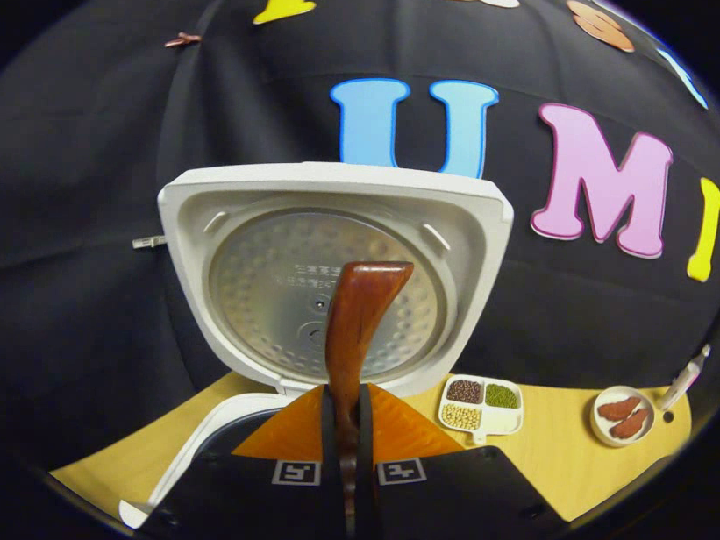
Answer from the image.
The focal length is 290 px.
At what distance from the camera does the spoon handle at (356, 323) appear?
approximately 10.4 centimetres
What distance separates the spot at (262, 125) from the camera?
approximately 55.0 centimetres
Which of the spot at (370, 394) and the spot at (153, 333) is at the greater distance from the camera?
the spot at (153, 333)
